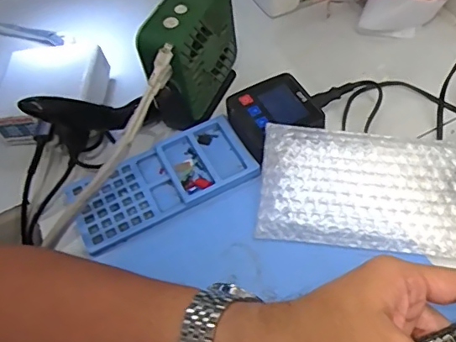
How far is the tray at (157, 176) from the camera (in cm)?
42.5
